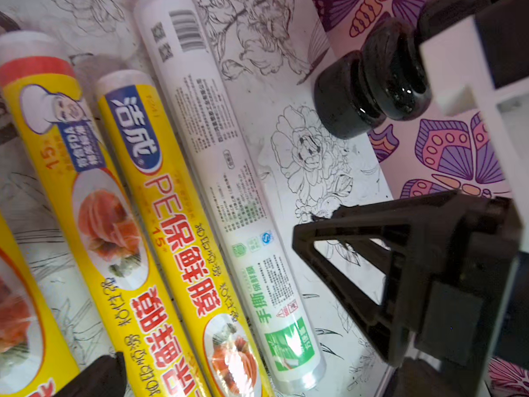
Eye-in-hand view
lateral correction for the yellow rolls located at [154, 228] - Left by 71 millimetres
